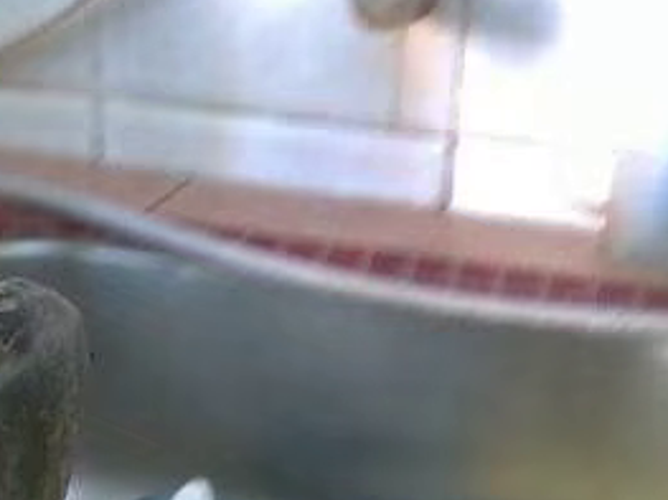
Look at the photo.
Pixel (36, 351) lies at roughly 9cm from the camera.
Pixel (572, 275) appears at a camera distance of 44cm.
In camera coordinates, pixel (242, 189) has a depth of 53cm.
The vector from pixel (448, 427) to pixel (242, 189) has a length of 16cm.
